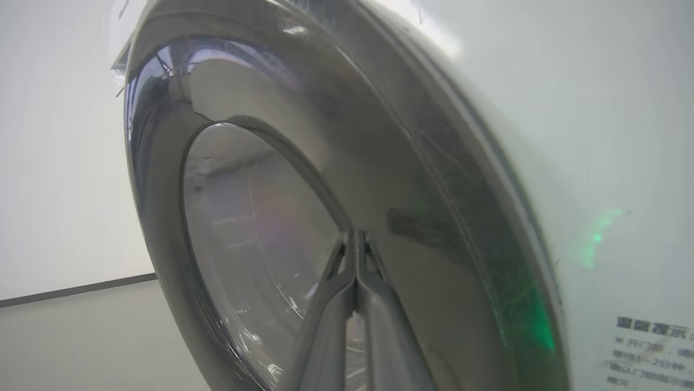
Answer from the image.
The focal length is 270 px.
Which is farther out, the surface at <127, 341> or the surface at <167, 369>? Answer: The surface at <127, 341>
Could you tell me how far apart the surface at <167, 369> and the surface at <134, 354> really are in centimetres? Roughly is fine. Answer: About 18 cm
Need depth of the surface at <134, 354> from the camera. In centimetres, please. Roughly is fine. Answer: About 82 cm
